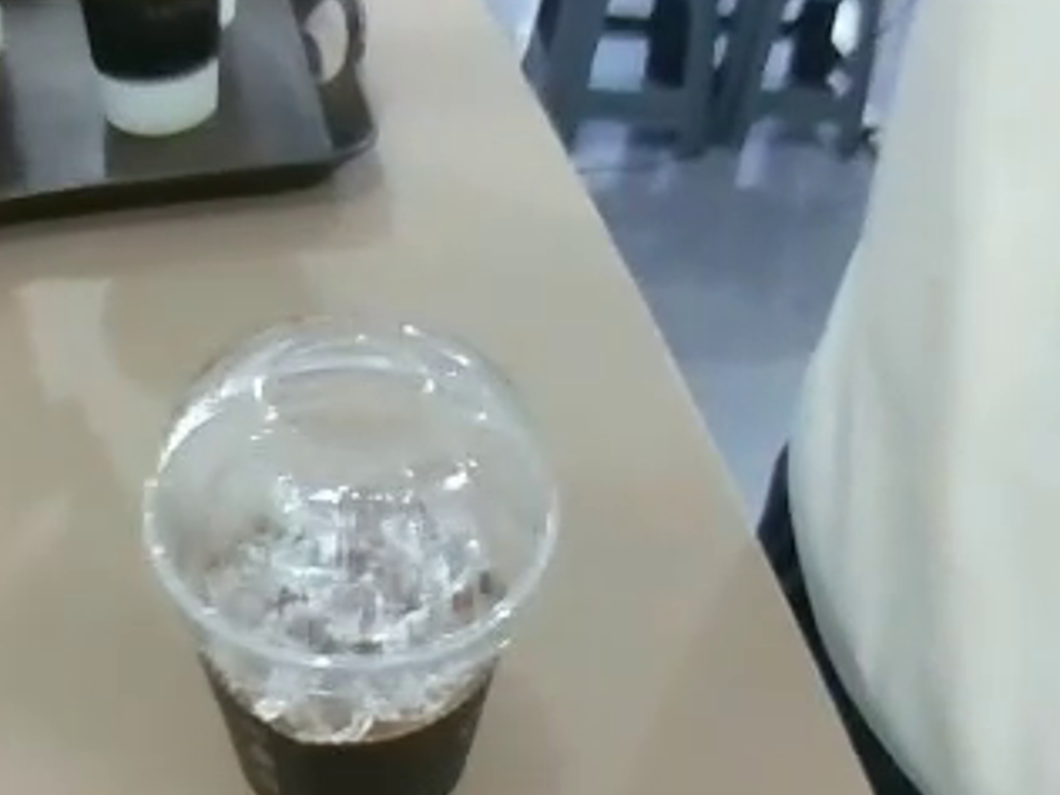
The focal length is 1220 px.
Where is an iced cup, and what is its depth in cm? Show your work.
Position in the image: (353, 494)
Edge pixels: (146, 514), (497, 656)
Apparent span = √((497 - 146)² + (656 - 514)²) = 379 px
Actual span ≈ 8.0 cm
Distance = focal length · actual span / apparent span = 1220 · 8.0 / 379 = 25.8 cm
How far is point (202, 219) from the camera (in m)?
0.569
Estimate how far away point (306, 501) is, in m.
0.236
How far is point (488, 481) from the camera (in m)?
0.242
